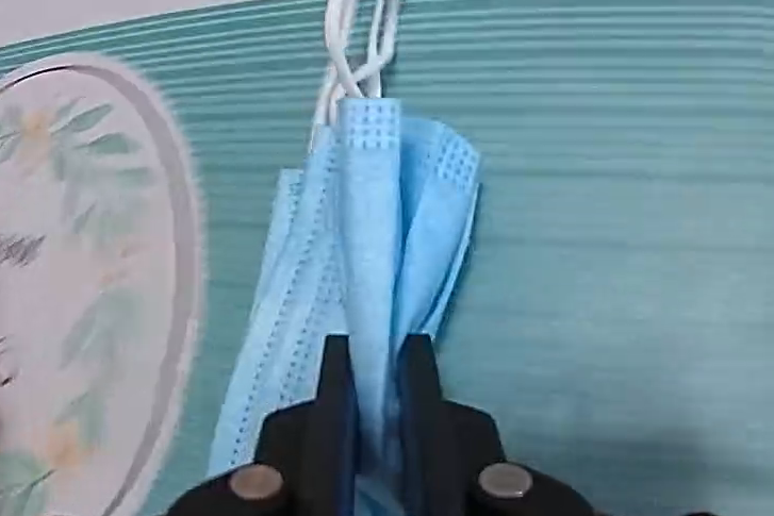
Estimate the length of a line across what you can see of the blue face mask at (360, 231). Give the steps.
Real span ≈ 4.6 cm
Endpoints: (272, 209), (464, 257)
Span in pixels = √((464 − 272)² + (257 − 209)²) = 198 px
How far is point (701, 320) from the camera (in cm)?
12.5
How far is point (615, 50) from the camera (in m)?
0.16
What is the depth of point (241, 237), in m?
0.17
